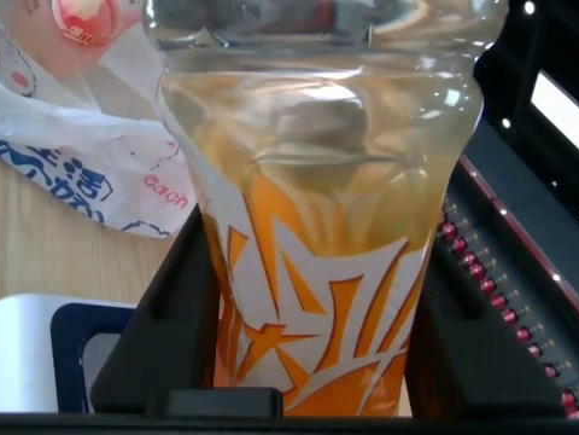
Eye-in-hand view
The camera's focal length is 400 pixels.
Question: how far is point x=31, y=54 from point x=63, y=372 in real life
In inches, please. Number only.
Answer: 11.9

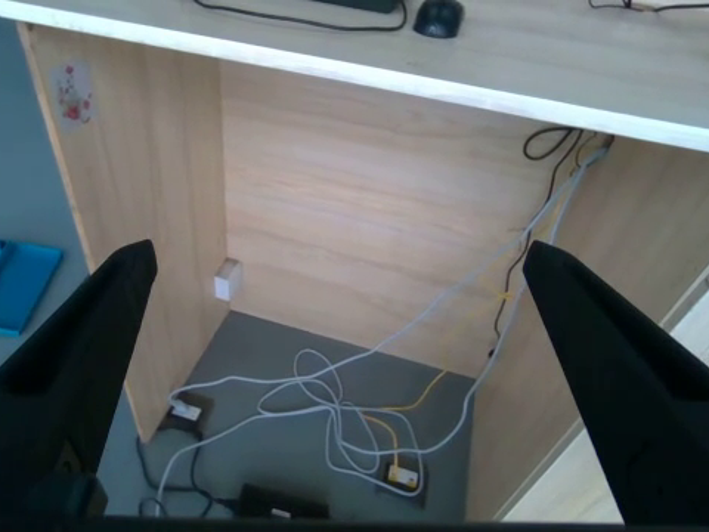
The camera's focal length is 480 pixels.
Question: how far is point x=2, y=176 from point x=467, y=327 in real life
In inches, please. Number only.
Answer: 64.3

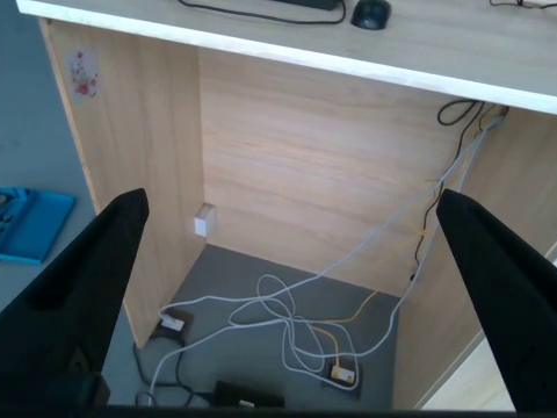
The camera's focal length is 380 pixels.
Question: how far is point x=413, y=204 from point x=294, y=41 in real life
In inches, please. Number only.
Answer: 30.0

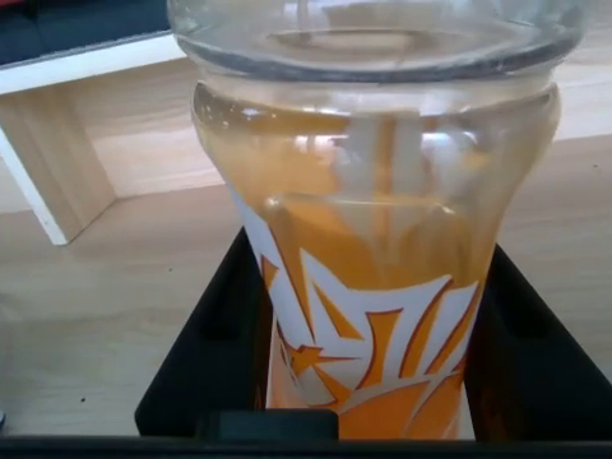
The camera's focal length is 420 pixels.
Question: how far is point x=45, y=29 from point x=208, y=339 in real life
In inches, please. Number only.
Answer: 18.7

